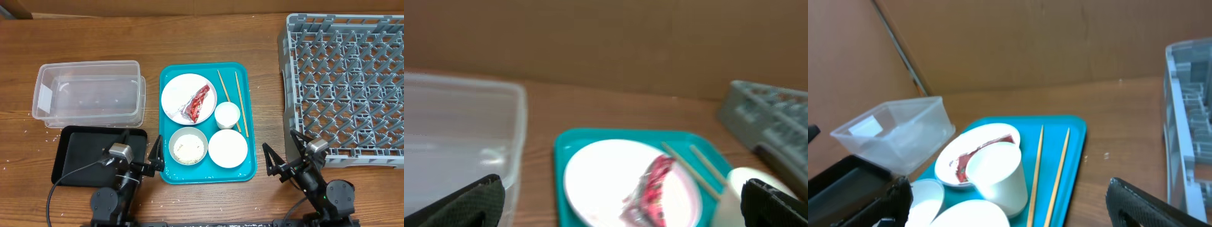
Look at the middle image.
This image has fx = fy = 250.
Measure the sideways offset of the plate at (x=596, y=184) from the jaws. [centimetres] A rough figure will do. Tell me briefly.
Approximately 4 cm left.

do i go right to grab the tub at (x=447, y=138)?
no

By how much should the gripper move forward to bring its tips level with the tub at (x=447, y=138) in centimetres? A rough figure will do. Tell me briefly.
Approx. 21 cm.

